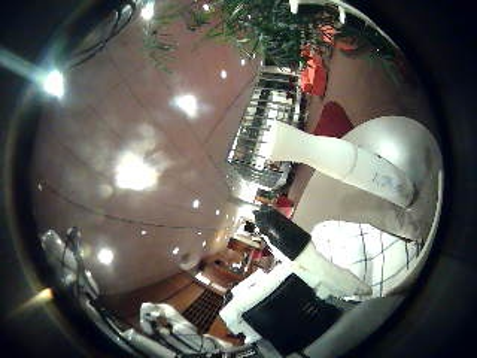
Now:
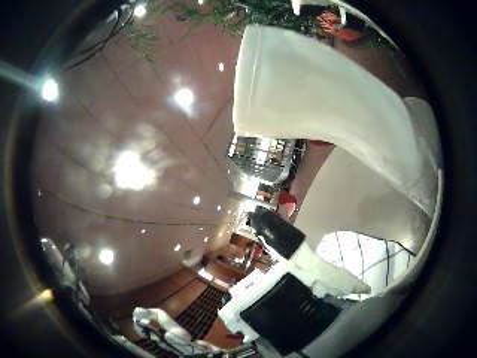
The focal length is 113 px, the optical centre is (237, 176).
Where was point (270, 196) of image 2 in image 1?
[268, 201]
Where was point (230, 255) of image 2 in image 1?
[227, 260]
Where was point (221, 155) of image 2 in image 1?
[221, 161]
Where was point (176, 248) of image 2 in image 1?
[175, 251]
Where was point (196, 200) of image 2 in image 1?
[195, 204]
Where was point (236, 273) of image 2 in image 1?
[233, 278]
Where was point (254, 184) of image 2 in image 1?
[252, 189]
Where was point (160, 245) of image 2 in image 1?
[159, 247]
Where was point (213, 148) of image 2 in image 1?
[214, 153]
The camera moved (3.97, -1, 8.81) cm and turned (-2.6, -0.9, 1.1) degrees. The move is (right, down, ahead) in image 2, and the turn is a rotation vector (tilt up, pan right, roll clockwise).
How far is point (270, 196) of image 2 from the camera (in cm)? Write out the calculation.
Match in image 1: (268, 201)
Lens distortion: small
With the camera's turn undone = (268, 201) rotated by (2.6, 0.9, -1.1) degrees = (270, 195)
Parallax in y = 195 - 196 = -1 px, too small to triangulate
Estimated depth ≈ 532.0 cm
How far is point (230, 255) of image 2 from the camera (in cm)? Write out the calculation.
Match in image 1: (227, 260)
Lens distortion: too large to triangulate
Estimated depth ≈ 508.4 cm
